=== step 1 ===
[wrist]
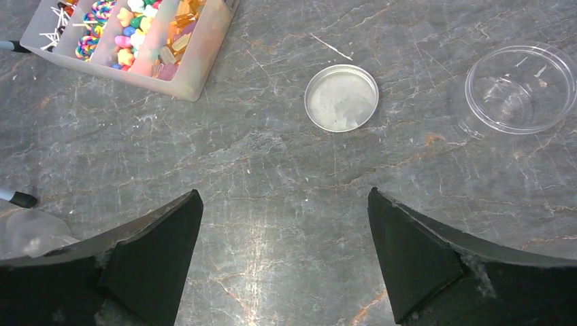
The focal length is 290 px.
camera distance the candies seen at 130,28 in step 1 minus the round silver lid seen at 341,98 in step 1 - 6.2 cm
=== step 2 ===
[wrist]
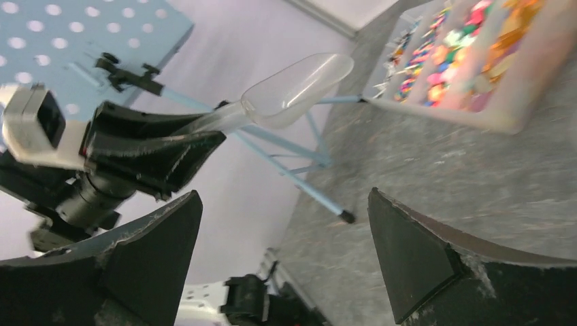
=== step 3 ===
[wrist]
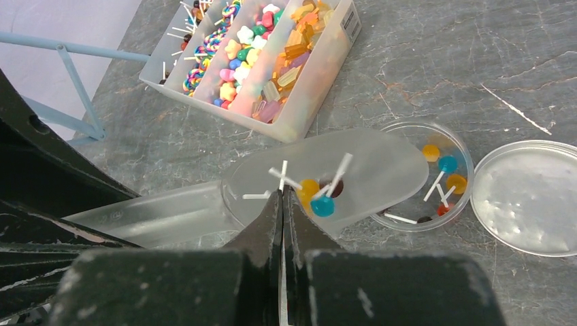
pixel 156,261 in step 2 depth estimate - 9.8 cm
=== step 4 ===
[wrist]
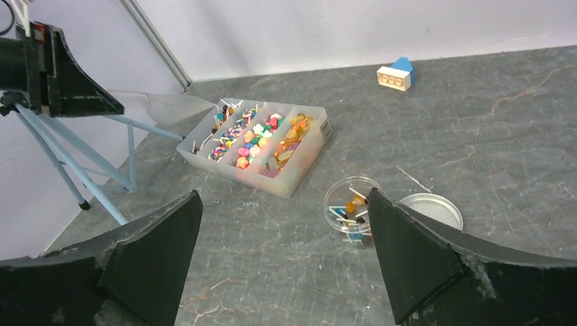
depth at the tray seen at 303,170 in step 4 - 51.0 cm
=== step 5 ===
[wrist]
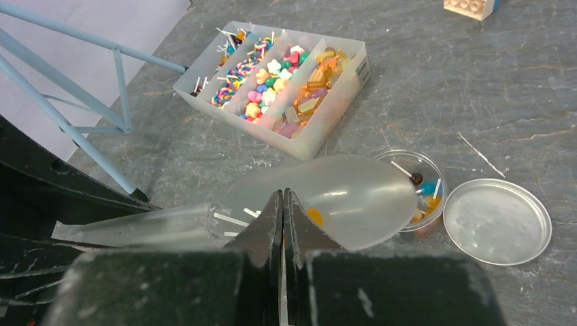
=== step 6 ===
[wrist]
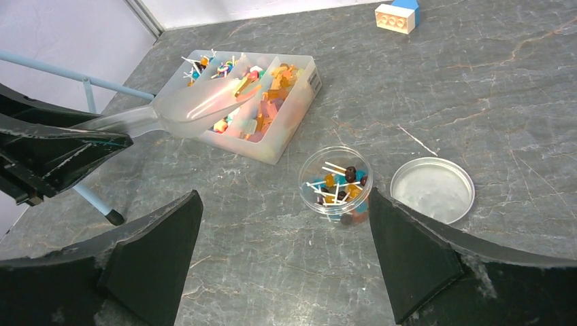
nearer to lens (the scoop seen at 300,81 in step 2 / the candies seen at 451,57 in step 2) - the scoop
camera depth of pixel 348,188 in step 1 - 32.6 cm
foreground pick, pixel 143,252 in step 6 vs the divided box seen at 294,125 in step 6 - pixel 143,252 in step 6
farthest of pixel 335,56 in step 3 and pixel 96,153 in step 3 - pixel 96,153 in step 3
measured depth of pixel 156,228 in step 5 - 18.2 cm
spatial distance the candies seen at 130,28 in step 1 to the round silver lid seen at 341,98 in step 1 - 31.4 cm
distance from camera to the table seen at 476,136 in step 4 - 44.3 cm
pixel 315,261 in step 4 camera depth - 40.6 cm
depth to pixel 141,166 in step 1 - 39.8 cm
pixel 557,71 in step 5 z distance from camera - 33.1 cm
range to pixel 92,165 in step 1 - 41.8 cm
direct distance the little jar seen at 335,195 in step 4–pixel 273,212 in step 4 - 10.6 cm
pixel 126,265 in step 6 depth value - 8.0 cm
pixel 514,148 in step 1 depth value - 29.6 cm
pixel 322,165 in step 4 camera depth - 51.9 cm
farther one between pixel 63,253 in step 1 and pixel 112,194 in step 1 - pixel 112,194 in step 1
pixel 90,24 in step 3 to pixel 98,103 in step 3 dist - 20.8 cm
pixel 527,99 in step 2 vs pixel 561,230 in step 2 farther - pixel 527,99 in step 2
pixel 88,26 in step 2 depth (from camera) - 54.0 cm
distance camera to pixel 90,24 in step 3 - 66.2 cm
